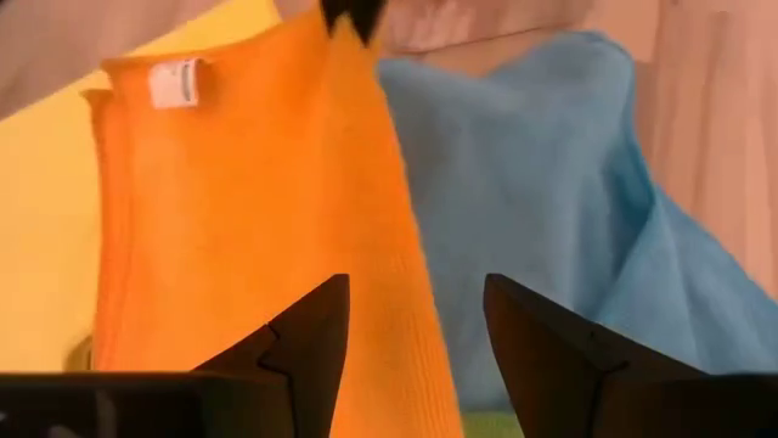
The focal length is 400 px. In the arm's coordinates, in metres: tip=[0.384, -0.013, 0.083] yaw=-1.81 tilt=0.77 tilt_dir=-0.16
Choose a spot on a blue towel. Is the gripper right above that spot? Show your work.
Blue towel: pixel (543, 211)
Spot straight below the gripper: (421, 330)
Gap right in the picture: about 0.056 m
Gap up in the picture: about 0.046 m
Picture right, in the arm's axes = (cos(yaw), sin(yaw)) = (cos(-1.81), sin(-1.81)) = (-0.237, -0.972)
Picture up, in the arm's axes = (-sin(yaw), cos(yaw)) = (0.972, -0.237)
Move = gap right * picture right + gap up * picture up = 0.056 * (-0.237, -0.972) + 0.046 * (0.972, -0.237) = (0.031, -0.065) m
Goal = tip + move = (0.384, -0.013) + (0.031, -0.065) = (0.415, -0.078) m
Distance to move = sqrt(0.031^2 + (-0.065)^2) = 0.072 m
Lined up (within 0.02 m)? 0.072 >= 0.02, so no
